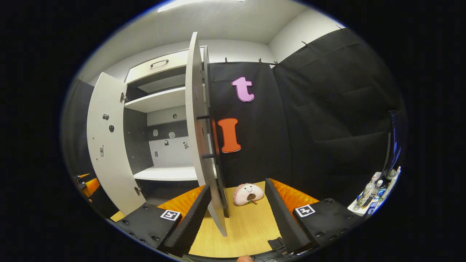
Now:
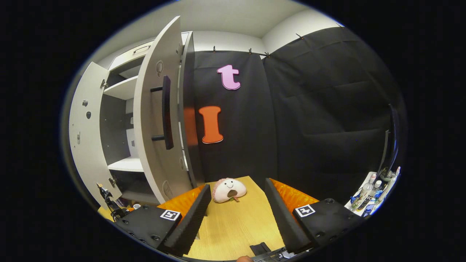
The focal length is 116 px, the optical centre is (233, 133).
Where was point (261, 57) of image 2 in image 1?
[271, 67]
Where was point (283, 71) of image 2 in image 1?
[292, 81]
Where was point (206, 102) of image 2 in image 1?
[224, 114]
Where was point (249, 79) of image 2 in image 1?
[262, 90]
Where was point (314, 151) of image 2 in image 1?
[324, 156]
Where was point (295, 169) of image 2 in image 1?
[307, 173]
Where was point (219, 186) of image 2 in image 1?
[239, 191]
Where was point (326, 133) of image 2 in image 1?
[334, 138]
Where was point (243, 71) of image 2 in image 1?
[255, 82]
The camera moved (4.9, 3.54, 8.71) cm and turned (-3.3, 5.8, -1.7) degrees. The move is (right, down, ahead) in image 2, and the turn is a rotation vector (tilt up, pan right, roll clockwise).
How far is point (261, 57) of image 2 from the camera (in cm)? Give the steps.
Match in image 1: (271, 67)
Lens distortion: too large to triangulate
Depth ≈ 111.2 cm
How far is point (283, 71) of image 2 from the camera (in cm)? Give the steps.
Match in image 1: (292, 81)
Lens distortion: too large to triangulate
Depth ≈ 94.2 cm
